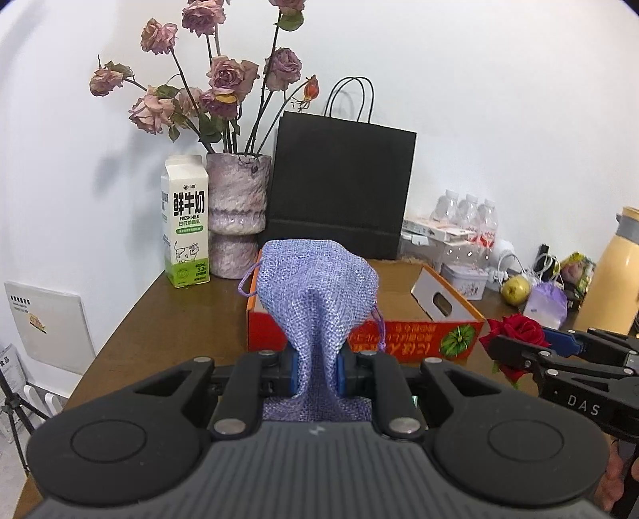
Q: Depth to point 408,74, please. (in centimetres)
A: Around 55.4 centimetres
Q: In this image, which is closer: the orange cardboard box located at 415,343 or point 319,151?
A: The orange cardboard box located at 415,343
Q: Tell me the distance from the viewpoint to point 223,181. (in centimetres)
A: Around 49.0 centimetres
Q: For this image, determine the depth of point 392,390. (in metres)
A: Around 0.076 metres
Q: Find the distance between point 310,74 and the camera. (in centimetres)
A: Around 54.3 centimetres
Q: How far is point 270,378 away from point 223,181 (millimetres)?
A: Around 462 millimetres
